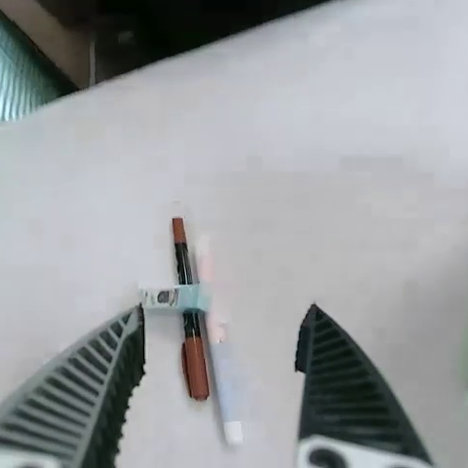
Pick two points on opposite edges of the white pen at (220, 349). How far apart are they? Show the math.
Physical span ≈ 15.0 cm
Endpoints: (204, 236), (235, 445)
Span in pixels = sqrt((235 - 204)^2 + (445 - 236)^2) = 211 px
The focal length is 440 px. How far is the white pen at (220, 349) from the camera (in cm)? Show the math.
Distance = focal length * physical span / span in pixels = 440 * 15.0 / 211 = 31.3 cm
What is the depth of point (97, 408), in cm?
9.2
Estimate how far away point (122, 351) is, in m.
0.11
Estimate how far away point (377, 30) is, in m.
0.37
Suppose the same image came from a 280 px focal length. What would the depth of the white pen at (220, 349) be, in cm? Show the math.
Distance = focal length * physical span / span in pixels = 280 * 15.0 / 211 = 19.9 cm
